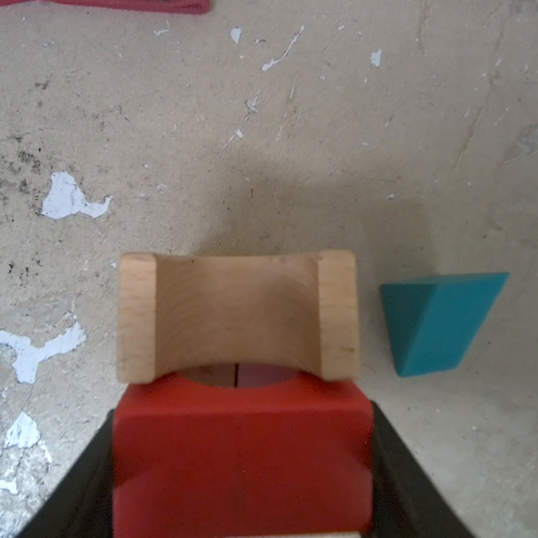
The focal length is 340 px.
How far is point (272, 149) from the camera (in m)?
0.164
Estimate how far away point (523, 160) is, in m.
0.168
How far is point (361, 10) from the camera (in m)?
0.173
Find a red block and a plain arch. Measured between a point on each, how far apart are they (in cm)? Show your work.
Red block: at (242, 457), depth ≈ 7.0 cm
Plain arch: at (237, 316), depth ≈ 9.1 cm
Offset in the image plane ≈ 2.3 cm
Depth offset = 9.1 - 7.0 = 2.1 cm
Distance = √(offset in the image plane² + depth offset²) = √(2.3² + 2.1²) = 3.1 cm
